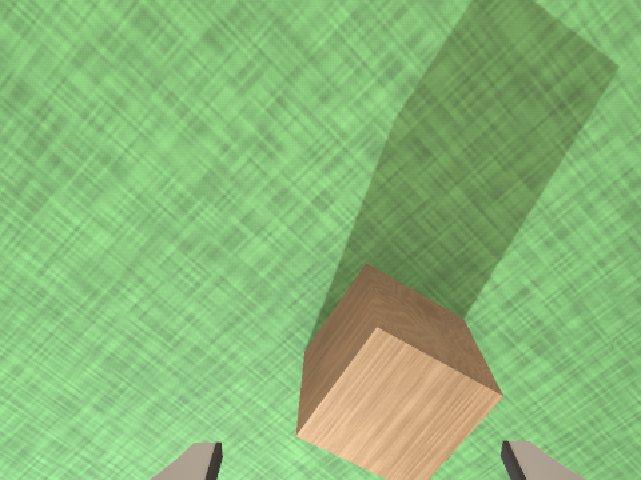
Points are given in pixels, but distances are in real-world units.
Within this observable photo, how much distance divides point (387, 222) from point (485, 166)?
1.75 inches

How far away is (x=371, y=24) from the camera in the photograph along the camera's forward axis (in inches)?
6.56

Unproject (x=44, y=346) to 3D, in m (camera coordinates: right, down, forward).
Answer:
(-0.126, 0.049, 0.218)

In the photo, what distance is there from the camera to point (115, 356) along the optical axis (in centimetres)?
21.9

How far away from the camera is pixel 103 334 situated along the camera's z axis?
21.5 cm

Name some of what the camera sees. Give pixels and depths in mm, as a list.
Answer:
- block [393, 380]: 157 mm

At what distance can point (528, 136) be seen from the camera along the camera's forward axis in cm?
17.9

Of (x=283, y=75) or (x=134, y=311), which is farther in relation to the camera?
(x=134, y=311)

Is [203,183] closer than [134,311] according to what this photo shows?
Yes

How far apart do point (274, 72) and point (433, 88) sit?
2.35 inches

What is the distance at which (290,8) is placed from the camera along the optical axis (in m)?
0.166

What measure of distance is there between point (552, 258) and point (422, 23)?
110mm

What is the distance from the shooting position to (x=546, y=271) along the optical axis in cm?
19.8

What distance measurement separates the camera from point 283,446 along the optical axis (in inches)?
9.25

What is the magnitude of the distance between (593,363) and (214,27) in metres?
0.218

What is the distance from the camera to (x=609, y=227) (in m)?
0.191

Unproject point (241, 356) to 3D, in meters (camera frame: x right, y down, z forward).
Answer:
(-0.037, 0.054, 0.217)

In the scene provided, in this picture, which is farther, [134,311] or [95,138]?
[134,311]
